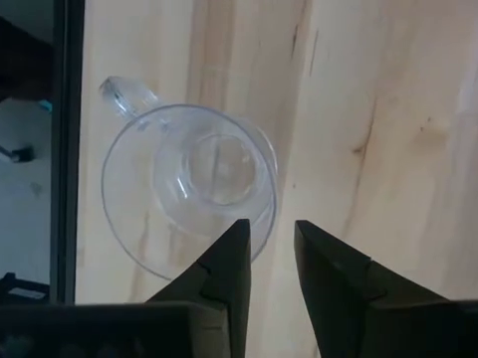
black bar visible: true
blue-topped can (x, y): not in this picture
